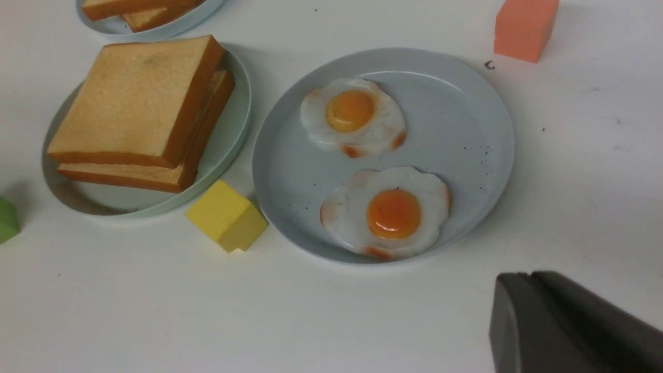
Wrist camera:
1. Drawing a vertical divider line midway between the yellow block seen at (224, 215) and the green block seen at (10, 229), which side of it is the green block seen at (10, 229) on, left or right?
left
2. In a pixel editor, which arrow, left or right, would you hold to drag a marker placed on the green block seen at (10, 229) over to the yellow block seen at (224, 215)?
right
